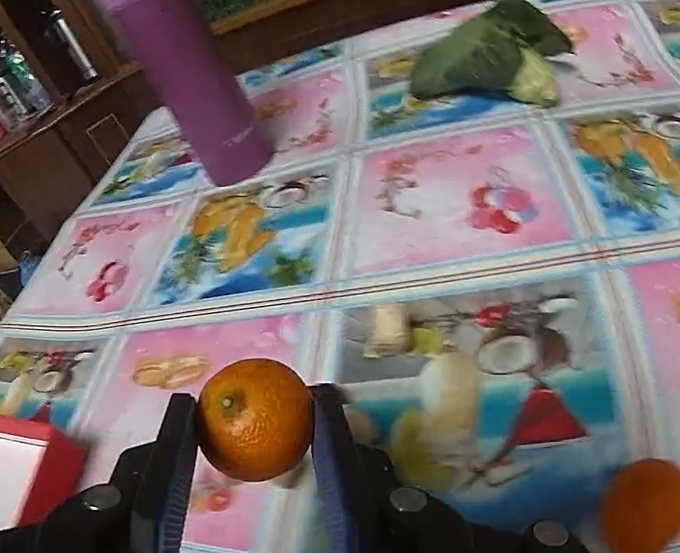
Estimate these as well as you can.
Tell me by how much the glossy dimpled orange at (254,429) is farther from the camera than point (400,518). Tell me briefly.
Roughly 3.3 centimetres farther from the camera.
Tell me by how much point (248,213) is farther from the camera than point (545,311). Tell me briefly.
Roughly 14.2 centimetres farther from the camera.
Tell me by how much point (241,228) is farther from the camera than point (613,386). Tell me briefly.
Roughly 16.8 centimetres farther from the camera.
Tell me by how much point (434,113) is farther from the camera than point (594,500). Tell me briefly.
Roughly 22.4 centimetres farther from the camera.
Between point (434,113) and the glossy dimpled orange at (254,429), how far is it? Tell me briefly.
Straight line: 32.2 centimetres.
